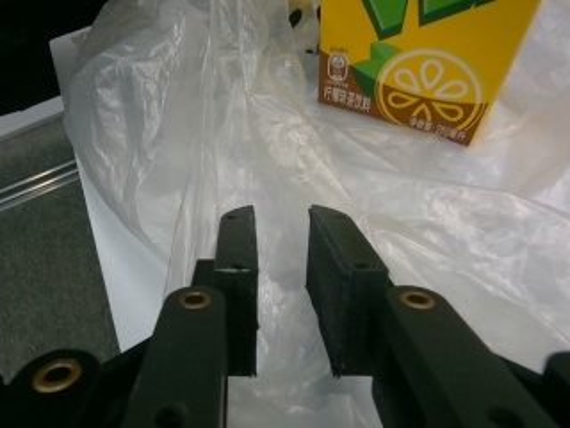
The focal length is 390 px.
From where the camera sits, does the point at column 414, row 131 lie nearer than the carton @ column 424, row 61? No
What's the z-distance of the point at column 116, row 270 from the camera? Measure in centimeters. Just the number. 13.0
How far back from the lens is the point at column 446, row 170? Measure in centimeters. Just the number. 14.2
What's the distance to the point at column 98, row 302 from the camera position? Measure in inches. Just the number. 32.1
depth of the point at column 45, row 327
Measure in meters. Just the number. 0.788
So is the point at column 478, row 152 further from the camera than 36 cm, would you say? No
